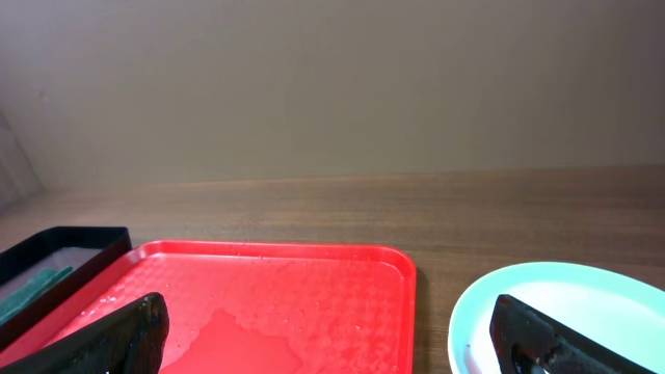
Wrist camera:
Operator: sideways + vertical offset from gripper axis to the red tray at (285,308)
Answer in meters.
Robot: left 0.048 m / down 0.194 m
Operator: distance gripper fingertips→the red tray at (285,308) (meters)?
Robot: about 0.282 m
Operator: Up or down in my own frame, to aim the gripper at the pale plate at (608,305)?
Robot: down
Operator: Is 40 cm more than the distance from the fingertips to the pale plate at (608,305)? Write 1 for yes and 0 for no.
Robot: 1
